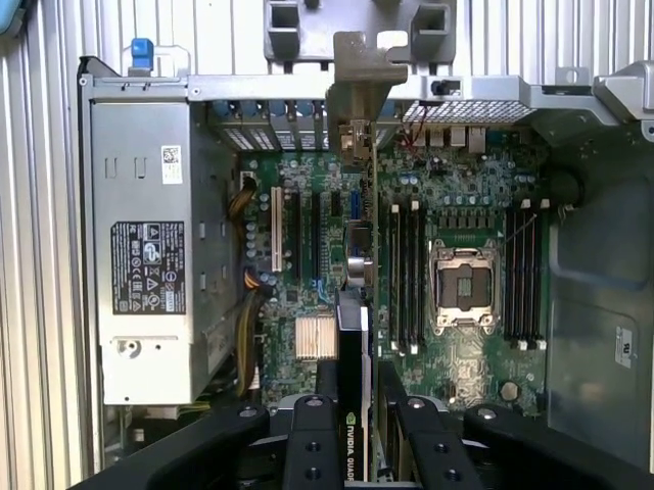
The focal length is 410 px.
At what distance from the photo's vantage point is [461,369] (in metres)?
0.430

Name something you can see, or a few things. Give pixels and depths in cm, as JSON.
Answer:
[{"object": "silver end bracket", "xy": [358, 113], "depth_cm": 14.9}, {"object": "gpu", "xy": [353, 348], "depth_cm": 14.4}]

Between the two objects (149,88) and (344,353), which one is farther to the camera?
(149,88)

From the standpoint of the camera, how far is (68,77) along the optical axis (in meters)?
0.420

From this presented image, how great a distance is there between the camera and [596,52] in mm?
433

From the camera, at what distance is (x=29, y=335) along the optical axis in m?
0.435

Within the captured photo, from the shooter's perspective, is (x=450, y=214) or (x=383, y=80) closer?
(x=383, y=80)

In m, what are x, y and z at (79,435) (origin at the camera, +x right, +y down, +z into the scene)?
(-0.273, 0.204, 0.438)

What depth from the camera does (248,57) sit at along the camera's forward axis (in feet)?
1.407

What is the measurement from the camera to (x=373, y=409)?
0.150 m

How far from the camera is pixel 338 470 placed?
0.260 feet

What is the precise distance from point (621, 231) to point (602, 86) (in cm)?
11.9

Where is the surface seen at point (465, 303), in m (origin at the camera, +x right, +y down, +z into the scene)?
(0.145, 0.057, 0.425)

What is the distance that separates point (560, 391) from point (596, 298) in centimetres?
11.5

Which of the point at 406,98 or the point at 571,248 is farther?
the point at 571,248

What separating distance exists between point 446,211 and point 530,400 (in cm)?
22.5

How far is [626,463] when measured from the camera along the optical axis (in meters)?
0.085

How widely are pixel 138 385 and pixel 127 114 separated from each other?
18.5cm
